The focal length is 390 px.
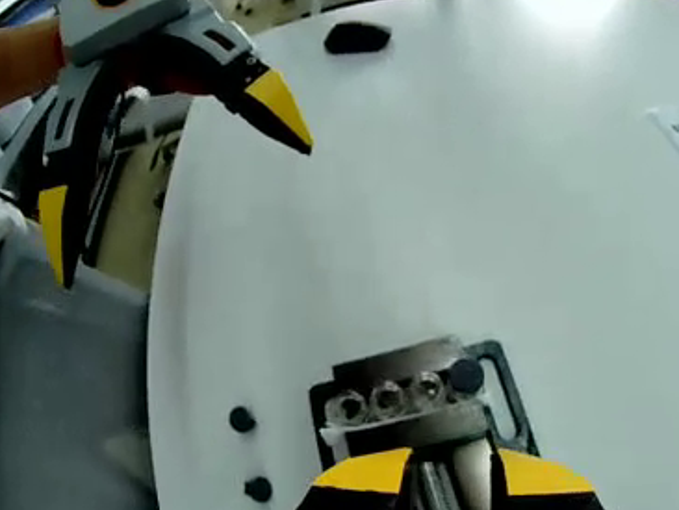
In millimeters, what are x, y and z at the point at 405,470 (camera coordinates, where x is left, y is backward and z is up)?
(-15, -92, -57)

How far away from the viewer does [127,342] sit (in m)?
0.330

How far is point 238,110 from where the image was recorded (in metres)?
0.205

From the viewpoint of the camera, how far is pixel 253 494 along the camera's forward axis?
0.751ft

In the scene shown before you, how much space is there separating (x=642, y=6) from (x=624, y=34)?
209mm

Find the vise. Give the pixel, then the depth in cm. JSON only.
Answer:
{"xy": [362, 366], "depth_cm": 22.6}

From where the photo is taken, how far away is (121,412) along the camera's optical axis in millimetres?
292

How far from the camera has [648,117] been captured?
1.090 ft

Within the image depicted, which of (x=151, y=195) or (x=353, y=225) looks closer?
(x=353, y=225)

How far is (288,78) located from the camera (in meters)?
0.513

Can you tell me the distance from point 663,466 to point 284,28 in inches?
31.16

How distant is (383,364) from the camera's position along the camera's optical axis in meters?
0.223

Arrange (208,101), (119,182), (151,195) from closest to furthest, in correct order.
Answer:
(208,101) → (151,195) → (119,182)

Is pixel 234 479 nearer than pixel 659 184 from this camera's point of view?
Yes

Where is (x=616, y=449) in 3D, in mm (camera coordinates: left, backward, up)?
(-173, -187, -131)

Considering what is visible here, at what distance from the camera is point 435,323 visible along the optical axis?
10.76 inches

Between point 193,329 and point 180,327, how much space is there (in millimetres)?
16

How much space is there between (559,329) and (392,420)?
14.0 centimetres
